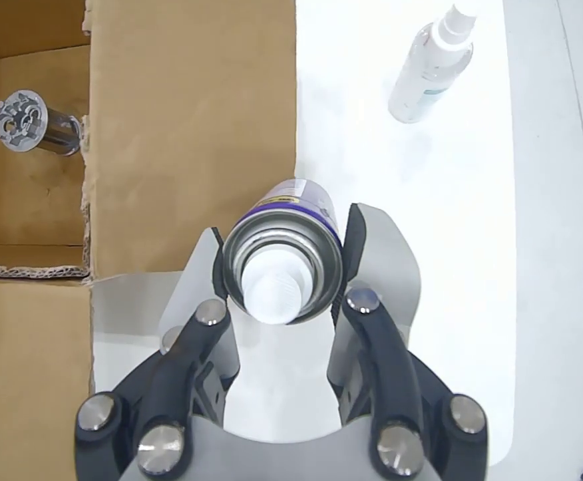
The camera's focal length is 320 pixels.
What's the range from the camera to the purple-labelled spray can near column 293, row 214 in centimeters? Format: JSON
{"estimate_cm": 10.1}
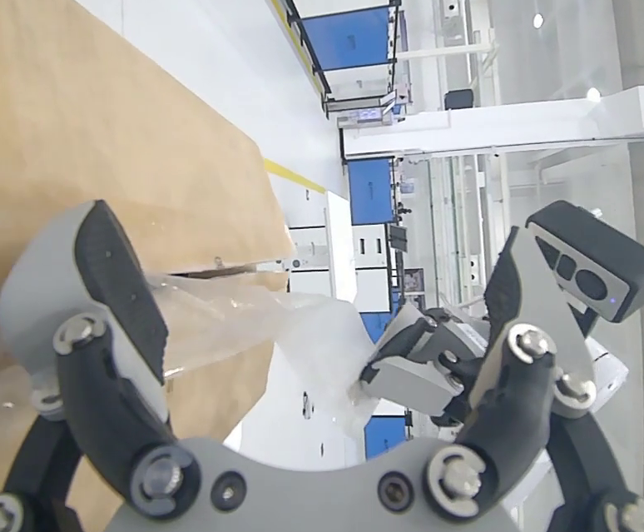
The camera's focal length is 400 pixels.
What's the range from the camera to the spot at pixel column 244, row 101 in centimeters? Format: JSON
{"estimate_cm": 249.1}
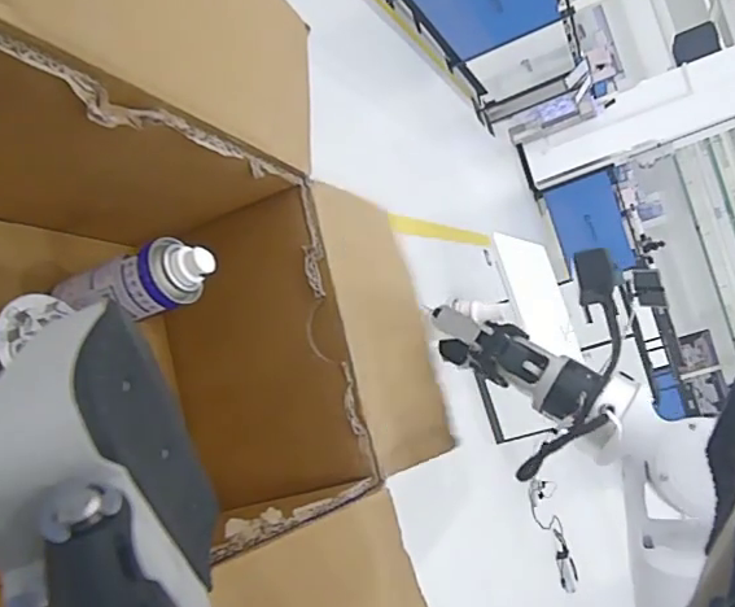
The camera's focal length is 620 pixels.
What's the range from the camera to the spot at pixel column 221, row 244 in centimeters? Format: JSON
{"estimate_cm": 49.7}
